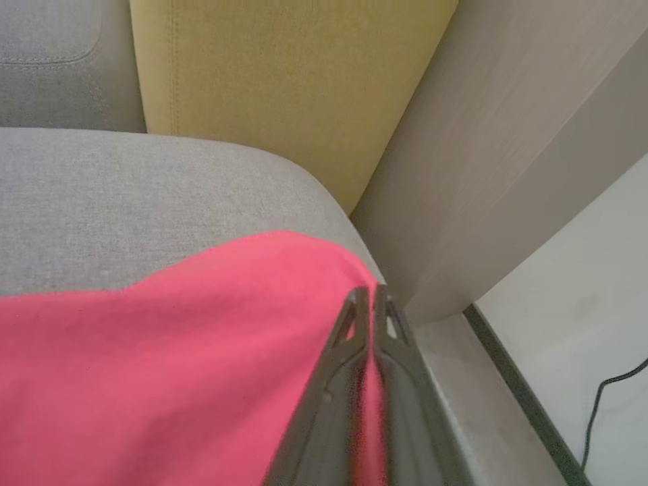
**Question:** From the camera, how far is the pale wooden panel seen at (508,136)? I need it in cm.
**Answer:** 36.1 cm or so.

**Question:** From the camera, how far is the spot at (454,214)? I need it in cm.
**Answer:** 44.4 cm or so.

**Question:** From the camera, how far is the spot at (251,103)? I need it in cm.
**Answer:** 37.2 cm or so.

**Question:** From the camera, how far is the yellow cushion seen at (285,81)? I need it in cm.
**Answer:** 36.2 cm or so.

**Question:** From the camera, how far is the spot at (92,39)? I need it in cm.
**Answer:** 41.3 cm or so.

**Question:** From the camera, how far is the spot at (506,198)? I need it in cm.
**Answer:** 38.2 cm or so.

